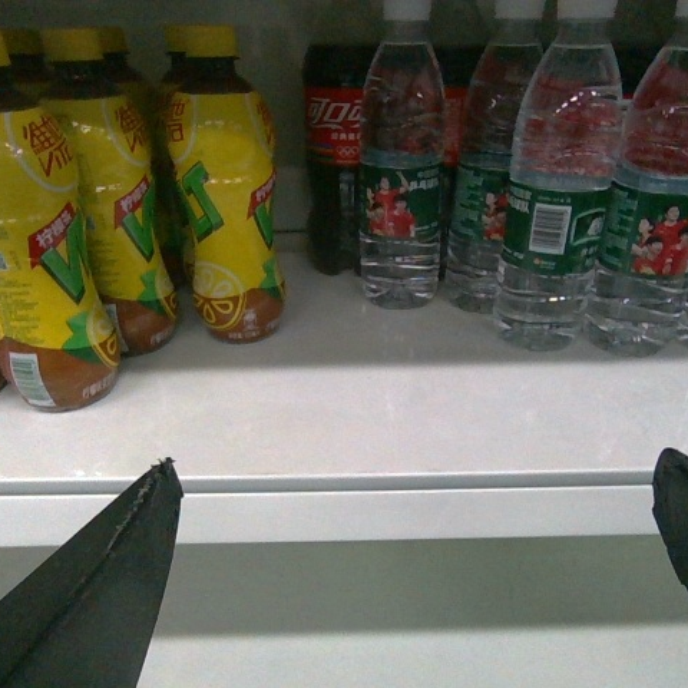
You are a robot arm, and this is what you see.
**In the eye-in-hand camera, how far vertically is the carried bottle at pixel (569, 121) from the gripper's approach line? (Unit: inches)**
up by 0.8

**How much do the fingers need to go left or right to get in line with the green wrap label at pixel (553, 232)? (Unit: inches)**
right by 4.5

**Relative to the gripper, how far over to the left or right is the carried bottle at pixel (569, 121)? (Unit: inches)**
right by 4.5

